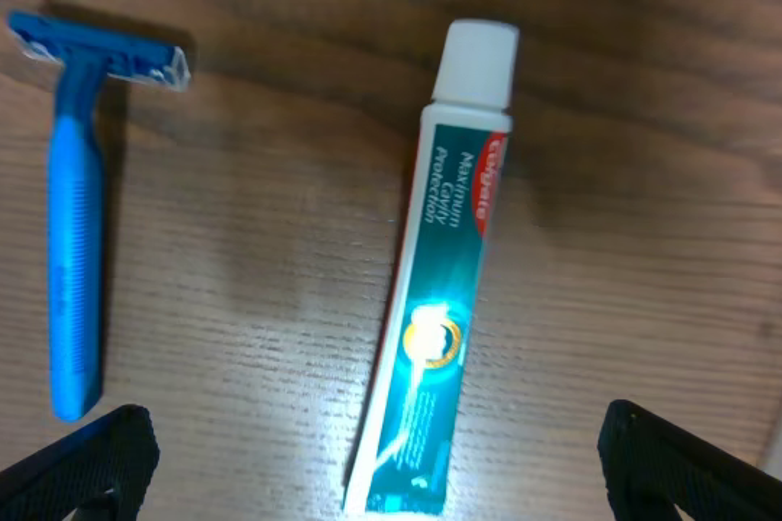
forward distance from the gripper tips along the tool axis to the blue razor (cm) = 5.5
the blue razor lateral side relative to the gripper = left
